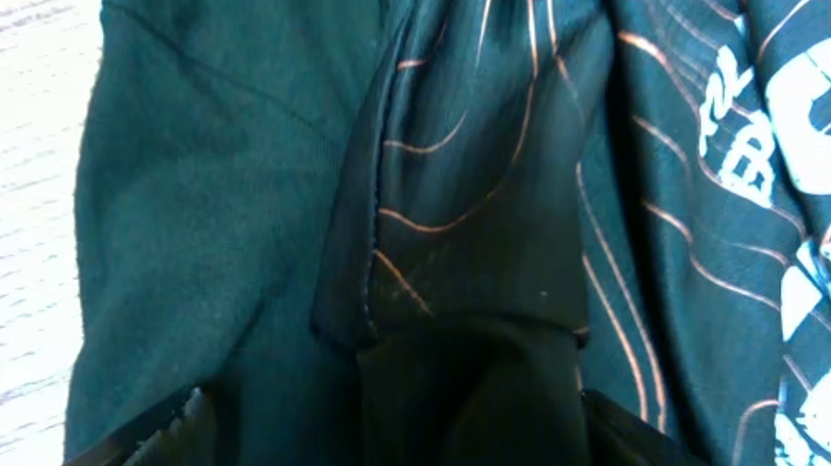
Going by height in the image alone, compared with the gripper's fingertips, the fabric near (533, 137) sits higher.
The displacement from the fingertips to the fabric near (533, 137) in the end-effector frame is 2.5 centimetres right, 4.6 centimetres up and 1.7 centimetres forward.
